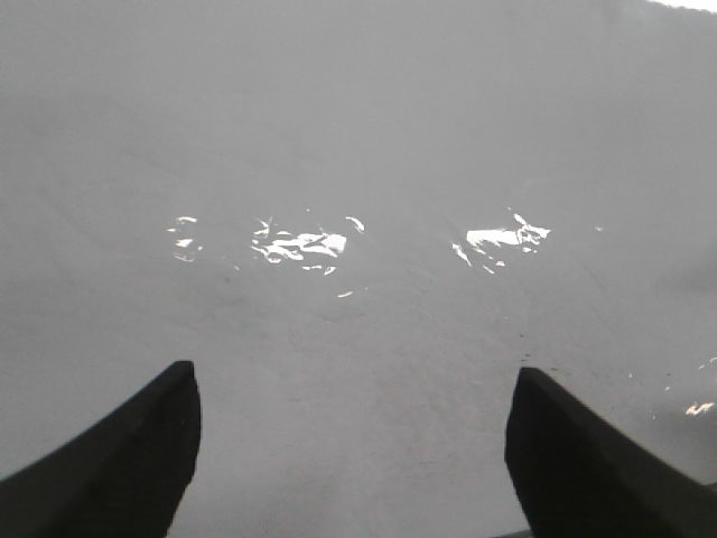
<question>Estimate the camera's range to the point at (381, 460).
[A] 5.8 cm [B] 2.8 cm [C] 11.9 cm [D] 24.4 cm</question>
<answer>D</answer>
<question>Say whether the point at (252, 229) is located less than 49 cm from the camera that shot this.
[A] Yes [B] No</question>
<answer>A</answer>
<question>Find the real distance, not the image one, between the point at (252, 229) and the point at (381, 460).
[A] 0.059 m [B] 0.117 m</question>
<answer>B</answer>
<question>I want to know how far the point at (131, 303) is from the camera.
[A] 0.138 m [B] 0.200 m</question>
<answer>B</answer>
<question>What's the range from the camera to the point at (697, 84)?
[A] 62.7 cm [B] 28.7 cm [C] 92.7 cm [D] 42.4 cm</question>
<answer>B</answer>
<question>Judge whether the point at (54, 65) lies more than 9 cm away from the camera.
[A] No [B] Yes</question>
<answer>B</answer>
